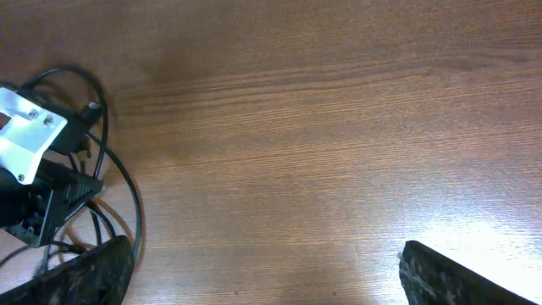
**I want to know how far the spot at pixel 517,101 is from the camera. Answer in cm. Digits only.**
29.3

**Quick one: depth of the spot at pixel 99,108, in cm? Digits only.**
35.7

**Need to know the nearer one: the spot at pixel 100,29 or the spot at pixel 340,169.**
spot at pixel 340,169

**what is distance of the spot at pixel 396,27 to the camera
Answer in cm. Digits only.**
31.2

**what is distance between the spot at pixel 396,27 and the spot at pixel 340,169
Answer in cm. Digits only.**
17.4

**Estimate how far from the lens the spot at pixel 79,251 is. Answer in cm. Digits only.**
37.2

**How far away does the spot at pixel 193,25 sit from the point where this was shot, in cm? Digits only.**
34.9

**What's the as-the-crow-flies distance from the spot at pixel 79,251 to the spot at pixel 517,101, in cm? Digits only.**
56.6

